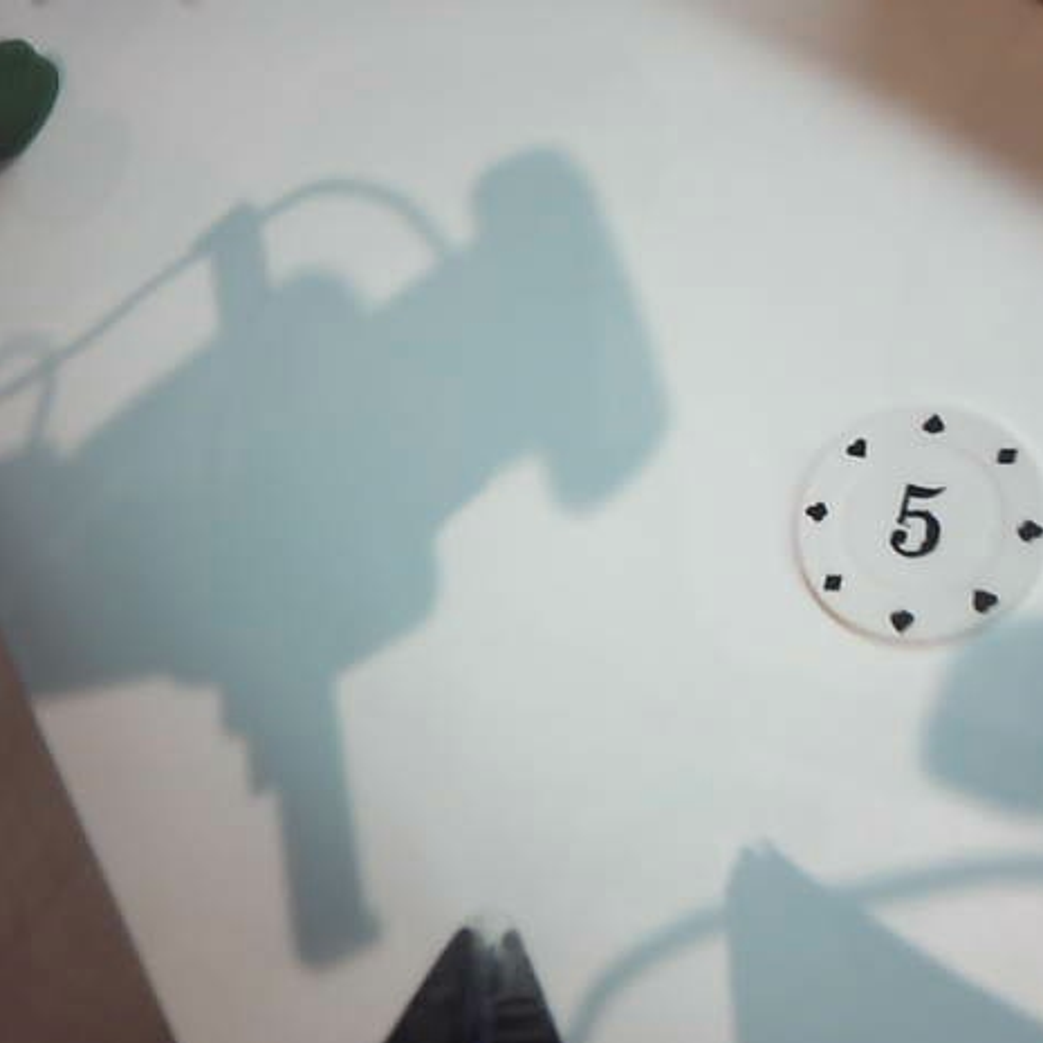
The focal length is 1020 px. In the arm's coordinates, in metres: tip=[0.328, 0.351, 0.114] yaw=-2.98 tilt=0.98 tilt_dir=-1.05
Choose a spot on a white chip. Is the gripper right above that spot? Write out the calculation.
White chip: pixel (925, 528)
Spot straight below the gripper: (753, 925)
Gap right in the picture ≈ 0.031 m
Gap up in the picture ≈ 0.061 m
Picture right, in the arm's axes = (cos(yaw), sin(yaw)) = (cos(-2.98), sin(-2.98)) = (-0.987, -0.161)
Picture up, in the arm's axes = (-sin(yaw), cos(yaw)) = (0.161, -0.987)
Move = gap right · picture right + gap up · picture up = 0.031 · (-0.987, -0.161) + 0.061 · (0.161, -0.987) = (-0.021, -0.065) m
Target = tip + move = (0.328, 0.351) + (-0.021, -0.065) = (0.307, 0.286) m
Length of the move = √((-0.021)² + (-0.065)²) = 0.068 m
Lined up (within 0.02 m)? 0.068 ≥ 0.02, so no
